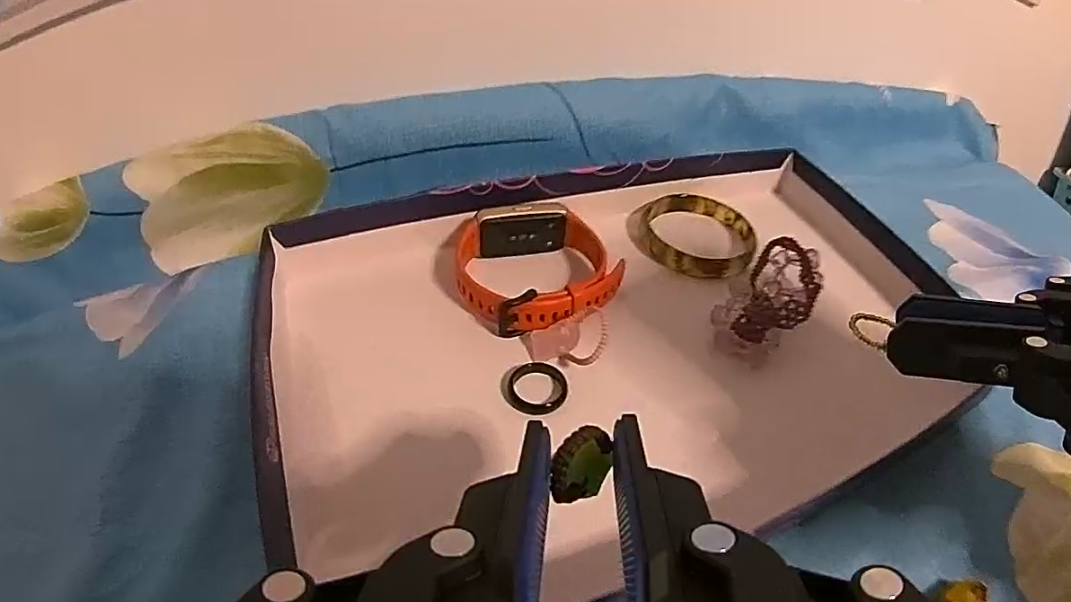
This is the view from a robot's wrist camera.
[request] From this photo, how wide is the orange watch? (Unit: centimeters)
[reply] 6.8cm
